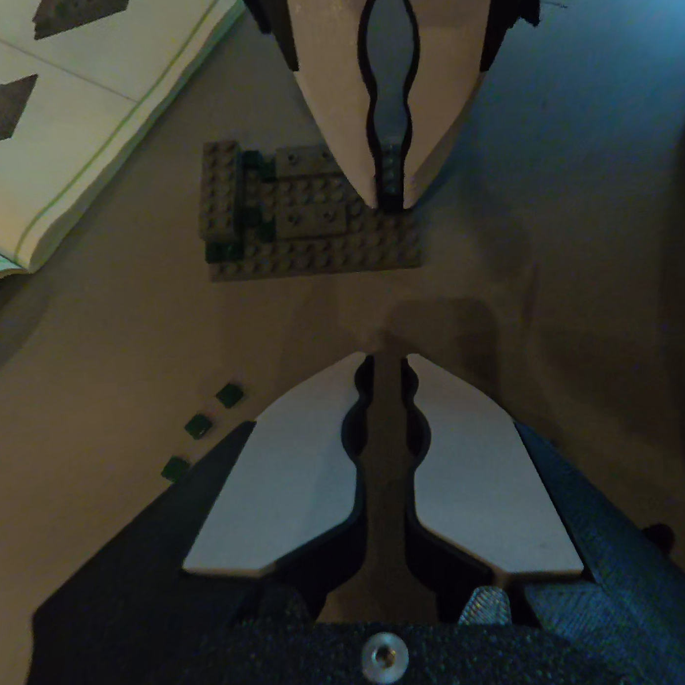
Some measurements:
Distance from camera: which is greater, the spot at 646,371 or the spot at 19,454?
the spot at 19,454
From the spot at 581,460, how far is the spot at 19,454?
approx. 23.5 cm
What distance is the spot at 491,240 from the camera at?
approx. 17.8 cm
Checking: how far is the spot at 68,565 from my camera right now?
approx. 16.5 cm
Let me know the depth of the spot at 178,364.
approx. 18.5 cm
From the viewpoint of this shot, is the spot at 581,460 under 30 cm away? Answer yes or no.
yes
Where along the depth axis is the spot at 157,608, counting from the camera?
approx. 5.7 cm
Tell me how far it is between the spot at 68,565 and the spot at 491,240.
approx. 22.3 cm
